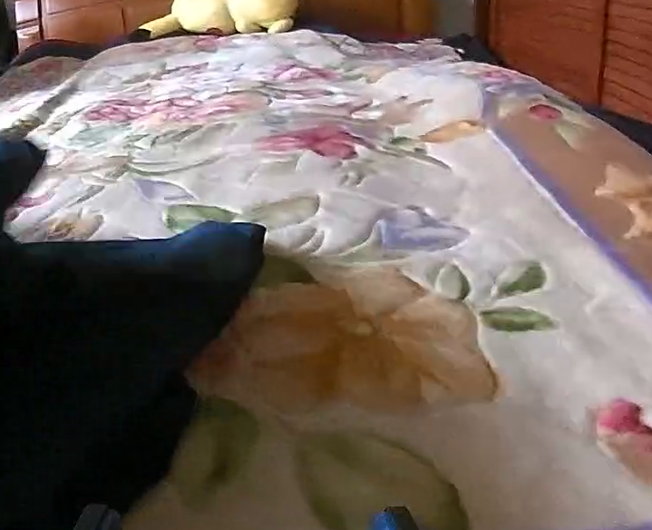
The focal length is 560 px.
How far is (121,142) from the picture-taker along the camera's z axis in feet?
2.650

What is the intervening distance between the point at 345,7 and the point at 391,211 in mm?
1494

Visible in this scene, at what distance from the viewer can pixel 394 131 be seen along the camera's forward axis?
2.541 ft

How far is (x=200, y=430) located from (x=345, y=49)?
55.20 inches

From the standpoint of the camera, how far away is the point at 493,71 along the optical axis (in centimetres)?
86.6

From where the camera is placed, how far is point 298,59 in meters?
1.381

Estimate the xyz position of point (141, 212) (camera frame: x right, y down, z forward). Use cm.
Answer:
(-18.4, -5.7, 54.8)

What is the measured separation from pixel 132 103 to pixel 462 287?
34.91 inches

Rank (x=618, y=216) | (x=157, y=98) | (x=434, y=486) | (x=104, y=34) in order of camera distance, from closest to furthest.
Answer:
(x=434, y=486) → (x=618, y=216) → (x=157, y=98) → (x=104, y=34)

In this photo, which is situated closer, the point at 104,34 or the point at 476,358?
the point at 476,358

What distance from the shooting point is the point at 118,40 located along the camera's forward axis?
1.620 metres

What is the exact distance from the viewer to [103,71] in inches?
55.32

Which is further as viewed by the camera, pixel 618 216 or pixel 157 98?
pixel 157 98

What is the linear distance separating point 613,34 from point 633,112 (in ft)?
0.530

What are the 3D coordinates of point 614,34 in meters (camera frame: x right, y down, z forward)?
(0.531, -0.440, 0.867)

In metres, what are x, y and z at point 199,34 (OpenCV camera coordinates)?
(-0.358, -0.721, 1.587)

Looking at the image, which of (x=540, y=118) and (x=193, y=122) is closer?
(x=540, y=118)

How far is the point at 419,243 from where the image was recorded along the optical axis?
1.563ft

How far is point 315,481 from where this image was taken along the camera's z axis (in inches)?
9.67

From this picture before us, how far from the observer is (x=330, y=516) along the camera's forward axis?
226mm

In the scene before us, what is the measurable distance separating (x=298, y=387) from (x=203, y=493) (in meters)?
0.091

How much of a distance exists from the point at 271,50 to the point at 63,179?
93.2 centimetres

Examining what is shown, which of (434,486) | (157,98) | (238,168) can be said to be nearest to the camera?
(434,486)
